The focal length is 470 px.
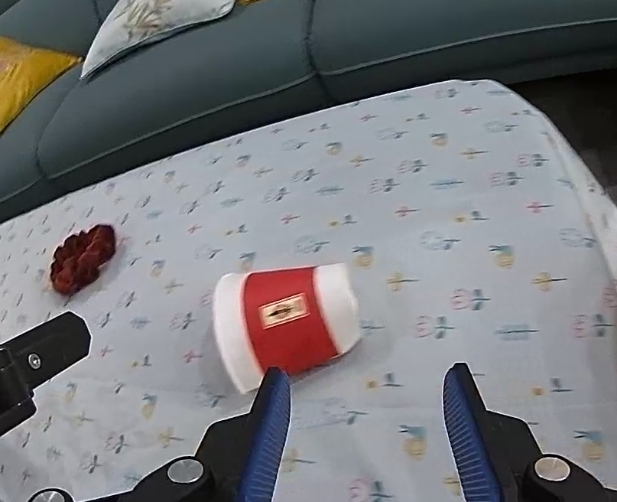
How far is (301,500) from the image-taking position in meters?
0.243

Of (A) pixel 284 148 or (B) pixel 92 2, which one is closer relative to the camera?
(A) pixel 284 148

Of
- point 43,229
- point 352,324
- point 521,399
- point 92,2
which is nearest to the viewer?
point 521,399

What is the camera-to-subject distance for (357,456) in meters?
0.248

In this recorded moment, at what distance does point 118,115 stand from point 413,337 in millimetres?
865

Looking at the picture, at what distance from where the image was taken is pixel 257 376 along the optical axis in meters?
0.283

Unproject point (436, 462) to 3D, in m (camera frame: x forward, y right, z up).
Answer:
(0.230, 0.066, -0.114)

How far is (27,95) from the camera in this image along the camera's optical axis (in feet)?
3.879

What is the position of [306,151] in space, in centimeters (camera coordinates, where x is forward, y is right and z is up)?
(44.6, -0.3, 9.4)

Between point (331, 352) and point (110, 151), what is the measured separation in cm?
85.3

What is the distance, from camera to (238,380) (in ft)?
0.929

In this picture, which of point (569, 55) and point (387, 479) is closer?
point (387, 479)

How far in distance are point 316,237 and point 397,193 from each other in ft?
0.239

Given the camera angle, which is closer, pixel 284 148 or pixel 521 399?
pixel 521 399

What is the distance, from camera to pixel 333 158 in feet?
1.390

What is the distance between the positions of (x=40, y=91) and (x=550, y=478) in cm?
155.7

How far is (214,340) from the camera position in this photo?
0.342 metres

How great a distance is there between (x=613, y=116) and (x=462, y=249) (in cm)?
91.0

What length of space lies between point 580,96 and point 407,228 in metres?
0.945

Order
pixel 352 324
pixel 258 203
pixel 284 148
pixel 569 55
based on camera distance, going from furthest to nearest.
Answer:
pixel 569 55 > pixel 284 148 > pixel 258 203 > pixel 352 324

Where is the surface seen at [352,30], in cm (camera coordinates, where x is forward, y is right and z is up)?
(77.5, 6.9, 39.0)

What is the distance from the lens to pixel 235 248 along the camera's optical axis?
1.298ft

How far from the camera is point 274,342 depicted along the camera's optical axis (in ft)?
0.925
